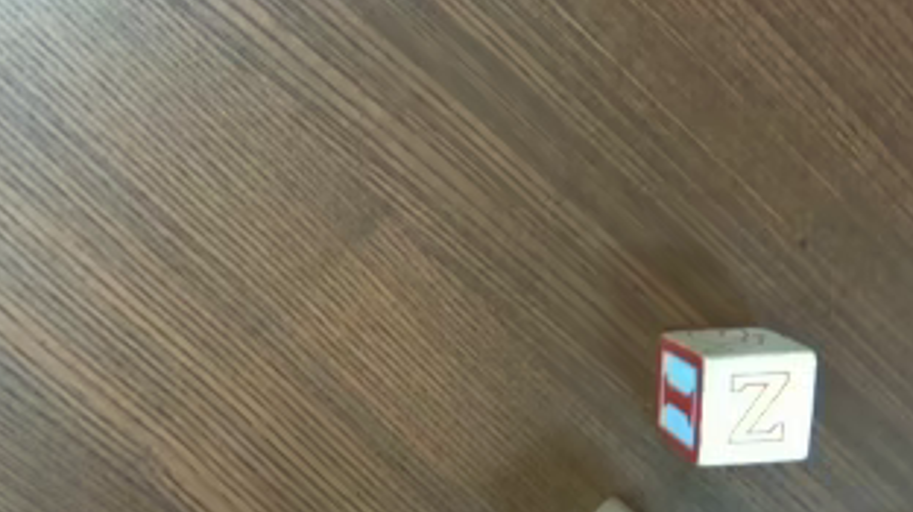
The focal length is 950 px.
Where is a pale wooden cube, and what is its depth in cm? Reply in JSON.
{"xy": [735, 396], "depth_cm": 24.4}
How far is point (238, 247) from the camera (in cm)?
25.3
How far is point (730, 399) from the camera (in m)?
0.244
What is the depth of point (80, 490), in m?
0.265
